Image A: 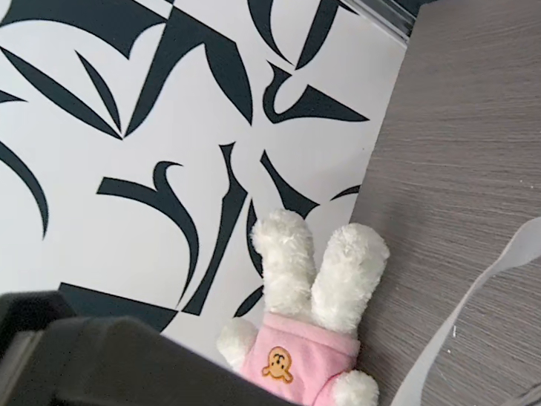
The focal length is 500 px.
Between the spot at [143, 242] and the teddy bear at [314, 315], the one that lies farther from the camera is the spot at [143, 242].
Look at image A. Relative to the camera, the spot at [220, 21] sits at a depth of 64 cm.
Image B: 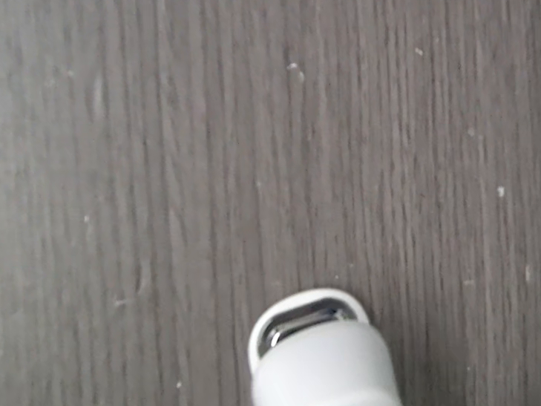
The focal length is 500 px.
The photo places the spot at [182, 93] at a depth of 12 cm.
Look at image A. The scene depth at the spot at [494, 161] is 45 cm.
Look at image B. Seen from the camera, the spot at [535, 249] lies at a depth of 12 cm.
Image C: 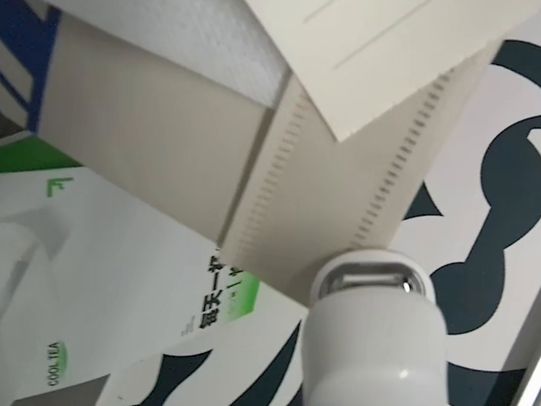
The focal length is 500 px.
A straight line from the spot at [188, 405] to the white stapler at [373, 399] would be 57 cm long.
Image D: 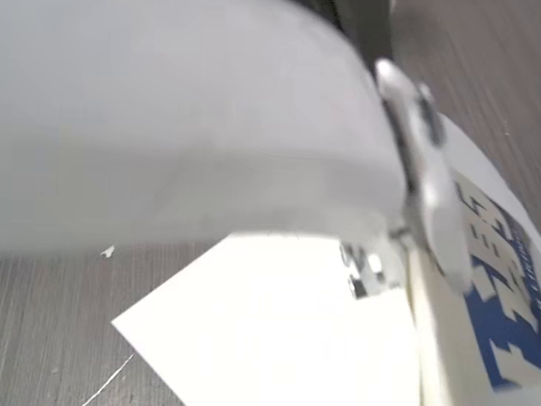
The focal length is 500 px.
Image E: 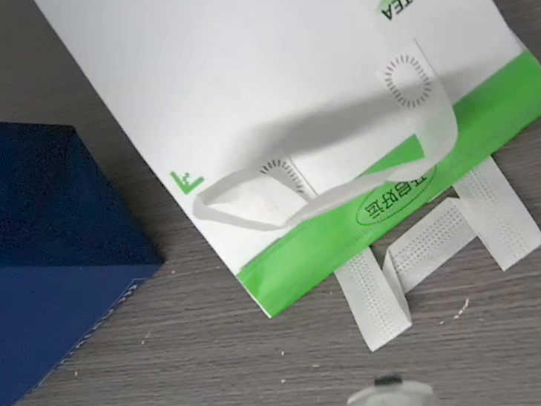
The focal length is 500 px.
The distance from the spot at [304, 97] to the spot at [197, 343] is 16 cm.
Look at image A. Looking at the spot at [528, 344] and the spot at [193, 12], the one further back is the spot at [193, 12].
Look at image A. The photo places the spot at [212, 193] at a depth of 67 cm.
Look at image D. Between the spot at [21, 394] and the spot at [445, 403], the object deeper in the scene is the spot at [21, 394].
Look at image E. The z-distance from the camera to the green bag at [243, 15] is 26 cm.
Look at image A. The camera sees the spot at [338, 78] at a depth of 71 cm.
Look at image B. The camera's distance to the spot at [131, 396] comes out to 12 cm.
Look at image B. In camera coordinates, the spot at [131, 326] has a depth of 12 cm.
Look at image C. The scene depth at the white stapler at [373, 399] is 7 cm.
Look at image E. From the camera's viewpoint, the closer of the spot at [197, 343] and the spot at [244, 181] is the spot at [244, 181].
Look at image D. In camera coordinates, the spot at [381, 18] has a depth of 10 cm.
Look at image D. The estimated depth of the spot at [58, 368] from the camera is 42 cm.
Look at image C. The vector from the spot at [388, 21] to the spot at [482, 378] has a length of 48 cm.
